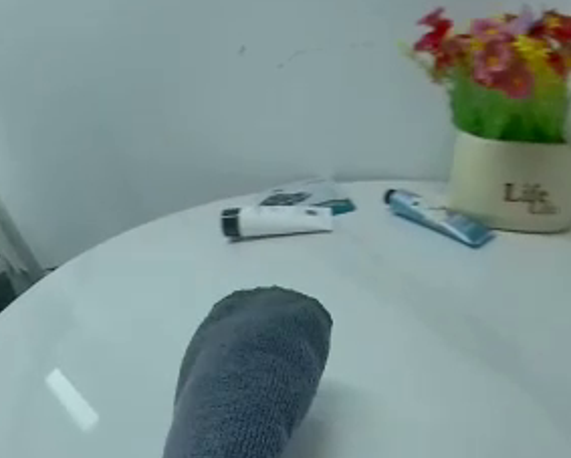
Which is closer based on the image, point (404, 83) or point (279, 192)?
point (404, 83)

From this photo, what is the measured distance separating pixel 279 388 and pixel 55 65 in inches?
40.49

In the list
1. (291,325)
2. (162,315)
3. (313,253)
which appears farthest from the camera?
(313,253)

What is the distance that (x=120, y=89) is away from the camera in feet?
2.105

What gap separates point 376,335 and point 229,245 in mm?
215

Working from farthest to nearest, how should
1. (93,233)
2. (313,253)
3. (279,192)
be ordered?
1. (93,233)
2. (279,192)
3. (313,253)

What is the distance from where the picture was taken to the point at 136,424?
0.464 feet

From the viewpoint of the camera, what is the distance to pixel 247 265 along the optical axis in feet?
0.990

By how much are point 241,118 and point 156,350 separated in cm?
42.7

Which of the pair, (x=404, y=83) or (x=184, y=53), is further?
(x=184, y=53)

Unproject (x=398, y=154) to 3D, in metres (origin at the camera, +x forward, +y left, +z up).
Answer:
(0.427, -0.148, 0.101)

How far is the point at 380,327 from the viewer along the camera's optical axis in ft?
0.635

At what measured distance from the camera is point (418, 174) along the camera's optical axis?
1.382ft

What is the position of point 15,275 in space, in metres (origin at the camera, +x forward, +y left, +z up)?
(2.839, 3.265, -0.335)

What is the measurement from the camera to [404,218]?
0.330 metres

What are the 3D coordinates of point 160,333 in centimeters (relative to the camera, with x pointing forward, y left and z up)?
(22.5, 10.1, -8.3)

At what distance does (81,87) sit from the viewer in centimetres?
70.6

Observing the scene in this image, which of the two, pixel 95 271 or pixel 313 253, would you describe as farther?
pixel 95 271

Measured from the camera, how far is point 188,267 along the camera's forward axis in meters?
0.329

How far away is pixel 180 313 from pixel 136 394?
90 mm

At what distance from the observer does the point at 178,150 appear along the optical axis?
2.093 feet

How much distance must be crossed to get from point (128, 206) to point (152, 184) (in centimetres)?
17.7

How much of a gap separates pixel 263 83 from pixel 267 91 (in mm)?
14
